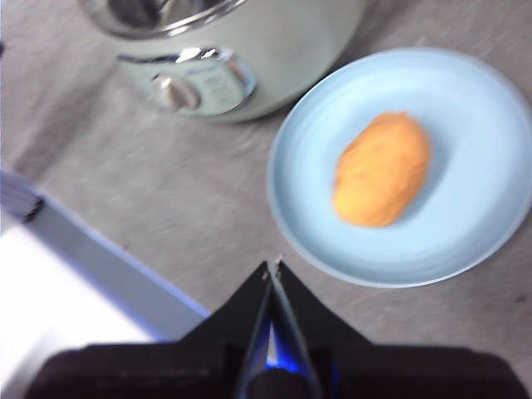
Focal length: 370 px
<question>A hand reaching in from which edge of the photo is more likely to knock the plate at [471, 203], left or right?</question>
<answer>Right</answer>
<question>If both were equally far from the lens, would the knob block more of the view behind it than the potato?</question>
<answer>No</answer>
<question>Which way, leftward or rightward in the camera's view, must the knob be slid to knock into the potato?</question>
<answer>Rightward</answer>
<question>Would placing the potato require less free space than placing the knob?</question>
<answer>No</answer>
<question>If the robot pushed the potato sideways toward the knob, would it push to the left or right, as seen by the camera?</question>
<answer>Left</answer>
